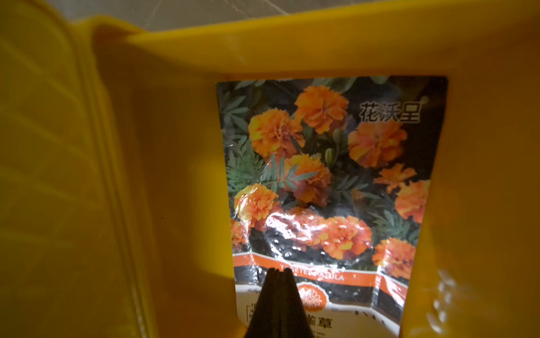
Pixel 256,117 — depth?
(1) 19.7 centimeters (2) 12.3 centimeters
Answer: (2)
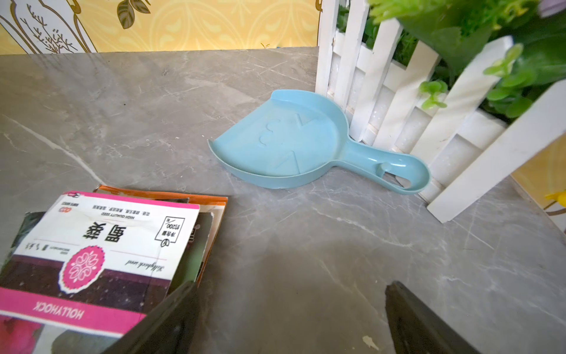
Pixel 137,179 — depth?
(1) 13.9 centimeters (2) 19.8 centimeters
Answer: (2)
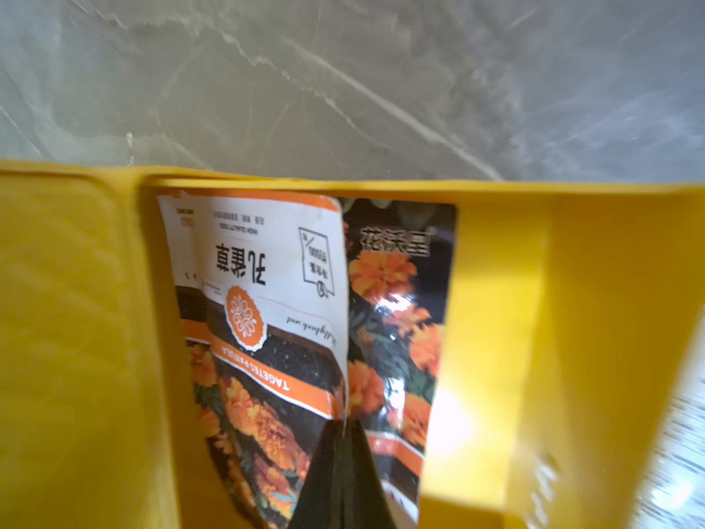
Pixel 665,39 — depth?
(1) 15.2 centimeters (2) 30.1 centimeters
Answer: (1)
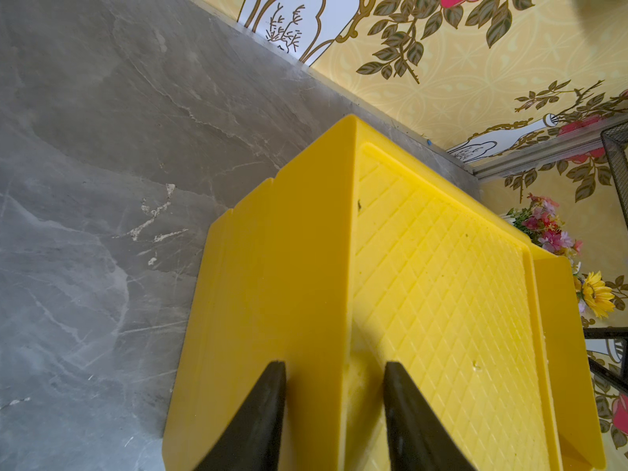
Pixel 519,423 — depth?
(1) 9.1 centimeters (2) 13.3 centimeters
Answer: (2)
